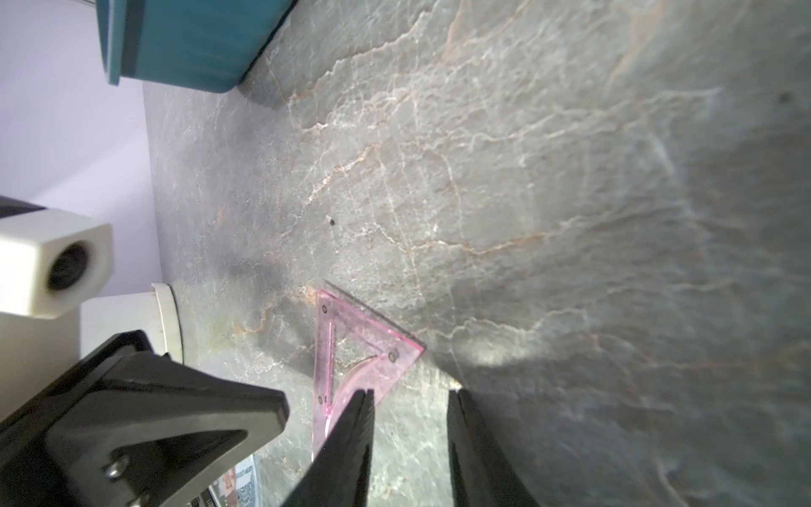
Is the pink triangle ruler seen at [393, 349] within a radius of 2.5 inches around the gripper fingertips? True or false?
True.
